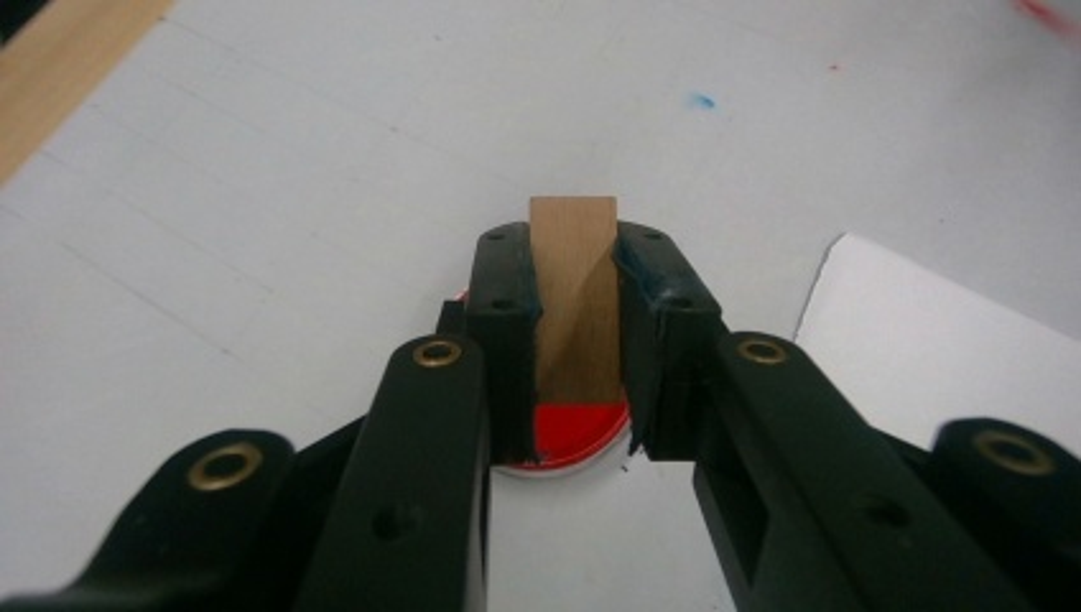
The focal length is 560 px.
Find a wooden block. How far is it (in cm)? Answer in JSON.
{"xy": [572, 223], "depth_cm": 9.9}
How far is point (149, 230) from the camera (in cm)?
24.6
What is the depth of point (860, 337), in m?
0.20
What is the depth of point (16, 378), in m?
0.23
